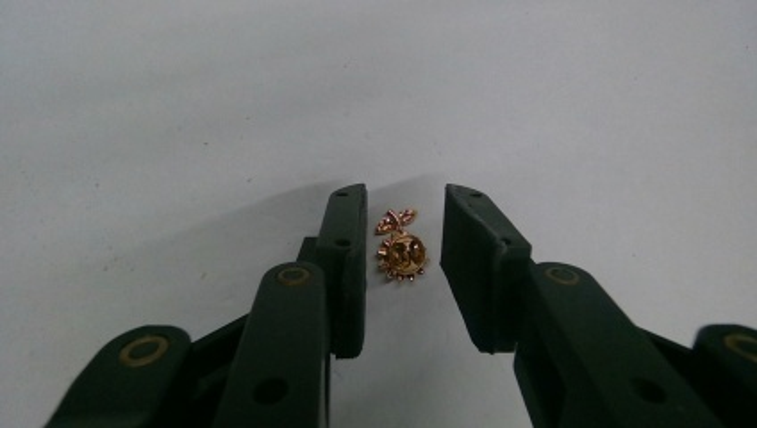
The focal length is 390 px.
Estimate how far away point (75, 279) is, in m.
0.102
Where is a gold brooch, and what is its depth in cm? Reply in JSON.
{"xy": [402, 261], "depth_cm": 11.2}
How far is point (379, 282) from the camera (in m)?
0.116
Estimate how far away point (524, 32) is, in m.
0.136
